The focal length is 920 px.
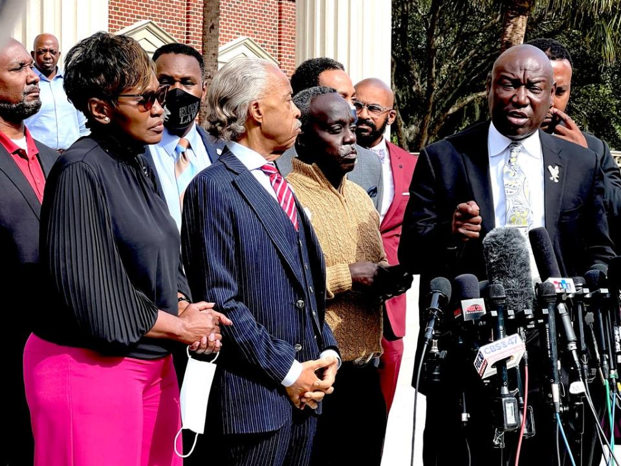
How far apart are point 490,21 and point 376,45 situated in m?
18.8

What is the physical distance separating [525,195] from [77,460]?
7.00 ft

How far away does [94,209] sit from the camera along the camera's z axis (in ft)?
9.67

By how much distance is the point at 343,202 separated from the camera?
435cm

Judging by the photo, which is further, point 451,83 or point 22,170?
point 451,83

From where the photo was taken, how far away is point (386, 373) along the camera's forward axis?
5008 mm

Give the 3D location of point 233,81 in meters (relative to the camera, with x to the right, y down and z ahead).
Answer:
(-0.29, -0.57, 3.46)

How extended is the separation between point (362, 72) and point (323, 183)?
8944 mm

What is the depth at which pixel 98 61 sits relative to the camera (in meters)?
3.14

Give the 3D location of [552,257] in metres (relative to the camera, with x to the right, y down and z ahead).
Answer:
(0.93, 0.10, 3.52)

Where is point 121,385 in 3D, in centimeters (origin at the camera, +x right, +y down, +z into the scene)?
(-62, 50, 301)

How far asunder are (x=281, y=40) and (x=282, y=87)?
22.2 m

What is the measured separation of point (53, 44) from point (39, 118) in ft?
3.91

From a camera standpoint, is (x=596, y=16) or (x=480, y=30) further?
(x=480, y=30)

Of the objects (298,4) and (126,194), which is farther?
(298,4)

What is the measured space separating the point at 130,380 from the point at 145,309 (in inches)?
9.5

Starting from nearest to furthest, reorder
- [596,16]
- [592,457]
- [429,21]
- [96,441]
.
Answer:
[96,441] < [592,457] < [596,16] < [429,21]

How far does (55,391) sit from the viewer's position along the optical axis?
294cm

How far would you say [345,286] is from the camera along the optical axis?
13.4 feet

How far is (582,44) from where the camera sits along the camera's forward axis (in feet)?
98.6

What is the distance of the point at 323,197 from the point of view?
429 cm

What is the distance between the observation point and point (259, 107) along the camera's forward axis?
3.43 metres

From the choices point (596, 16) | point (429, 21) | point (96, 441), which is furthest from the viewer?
point (429, 21)
